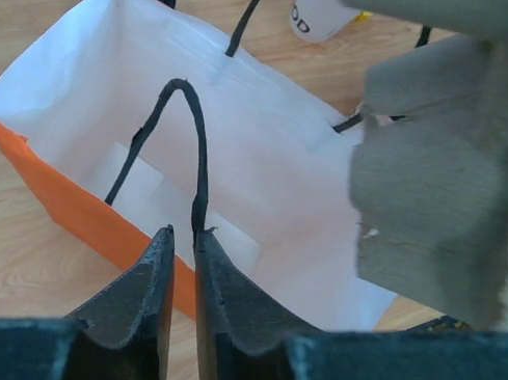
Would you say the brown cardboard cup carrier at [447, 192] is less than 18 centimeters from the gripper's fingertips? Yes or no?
Yes

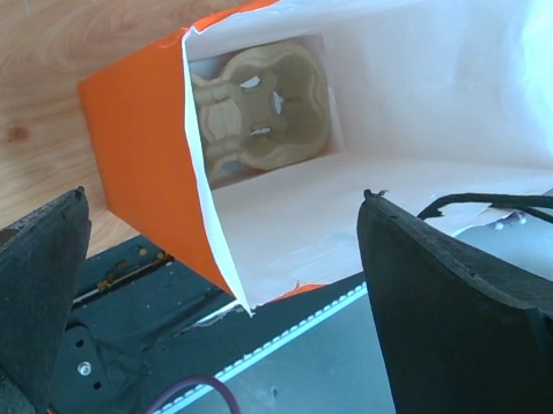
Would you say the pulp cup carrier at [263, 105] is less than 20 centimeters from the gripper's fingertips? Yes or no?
No

